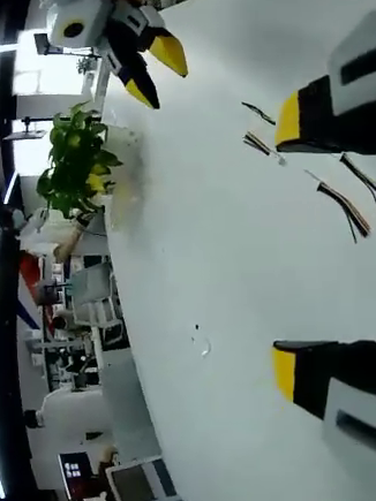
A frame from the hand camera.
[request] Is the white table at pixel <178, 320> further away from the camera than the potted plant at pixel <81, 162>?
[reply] no
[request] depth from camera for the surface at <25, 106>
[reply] 3634 mm, roughly.
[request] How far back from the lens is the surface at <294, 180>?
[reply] 239 mm.
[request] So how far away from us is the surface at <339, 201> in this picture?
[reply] The surface at <339, 201> sits about 192 mm away.
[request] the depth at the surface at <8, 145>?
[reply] It's about 3944 mm away.
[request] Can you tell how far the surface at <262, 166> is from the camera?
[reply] Approximately 280 mm.
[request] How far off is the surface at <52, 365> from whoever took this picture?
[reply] Close to 4265 mm.
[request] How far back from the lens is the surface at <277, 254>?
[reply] Maybe 272 mm.
